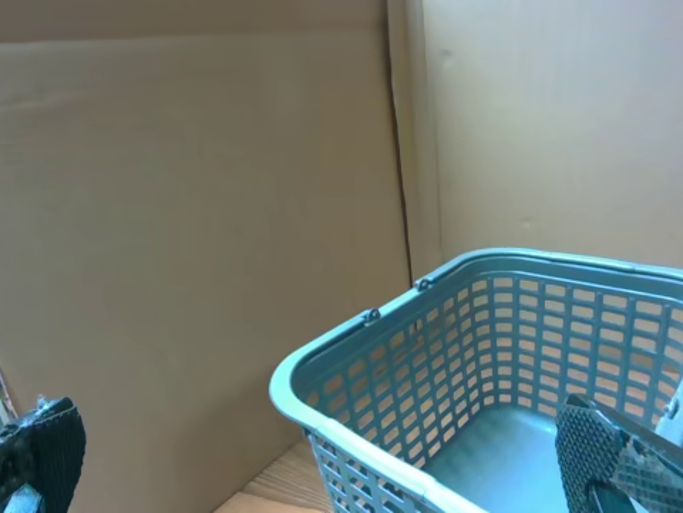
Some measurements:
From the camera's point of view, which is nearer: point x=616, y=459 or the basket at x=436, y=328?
point x=616, y=459
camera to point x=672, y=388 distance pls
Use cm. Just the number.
54.1
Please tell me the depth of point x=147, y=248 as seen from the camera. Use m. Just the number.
0.529
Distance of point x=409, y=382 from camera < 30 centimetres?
no
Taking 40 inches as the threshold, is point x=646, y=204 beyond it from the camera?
no
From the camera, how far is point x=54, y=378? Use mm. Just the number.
466
